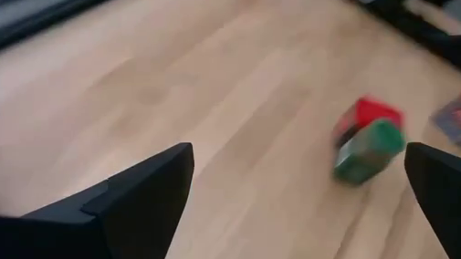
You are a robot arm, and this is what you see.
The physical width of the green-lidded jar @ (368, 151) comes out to 5.0 centimetres.
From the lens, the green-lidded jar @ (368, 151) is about 32.5 centimetres away.
